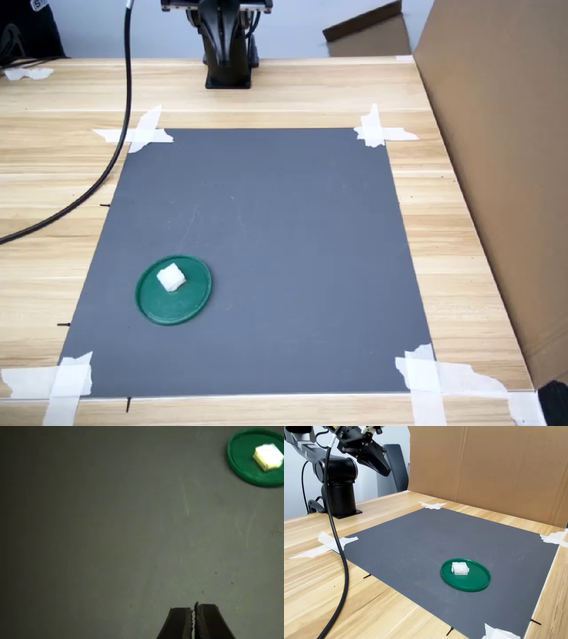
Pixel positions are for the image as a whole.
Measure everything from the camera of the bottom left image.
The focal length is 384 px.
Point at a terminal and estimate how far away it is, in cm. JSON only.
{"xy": [267, 455], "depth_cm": 42.6}
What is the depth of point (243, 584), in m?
0.350
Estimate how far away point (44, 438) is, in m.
0.416
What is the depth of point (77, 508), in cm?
37.4
